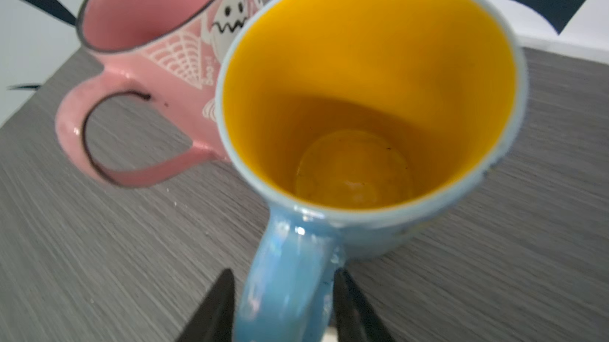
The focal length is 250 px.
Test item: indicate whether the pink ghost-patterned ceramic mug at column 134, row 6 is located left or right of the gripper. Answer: Left, as far as I can tell.
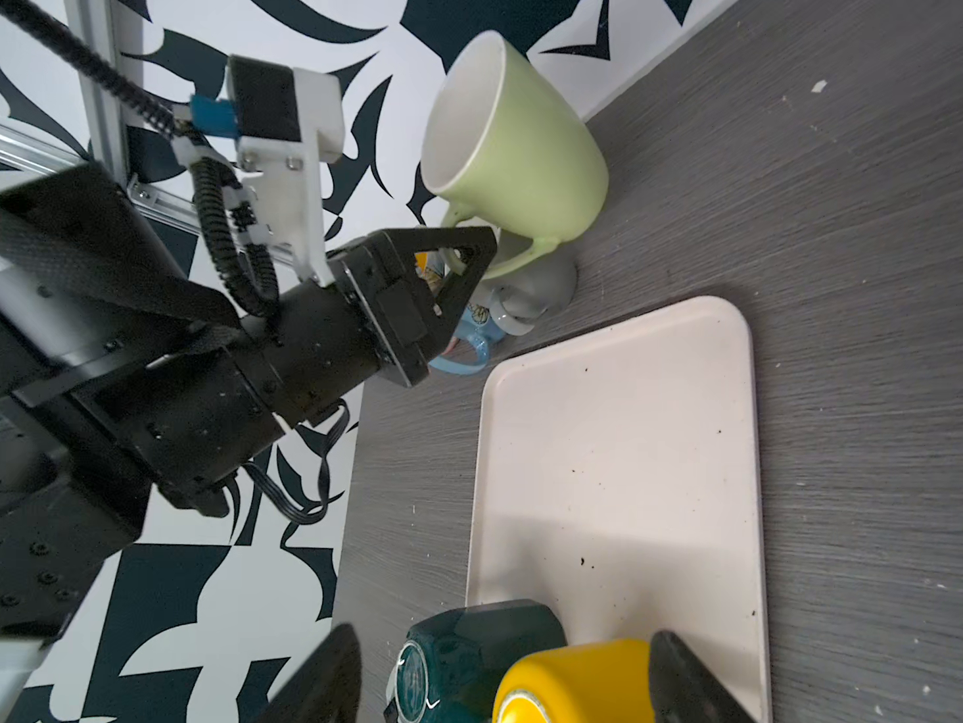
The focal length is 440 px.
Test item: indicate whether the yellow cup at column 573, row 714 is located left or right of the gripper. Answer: Right, as far as I can tell.
